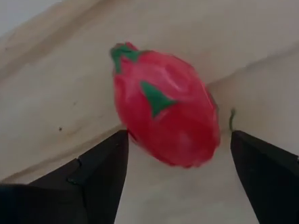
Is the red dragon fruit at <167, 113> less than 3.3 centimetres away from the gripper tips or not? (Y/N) Y
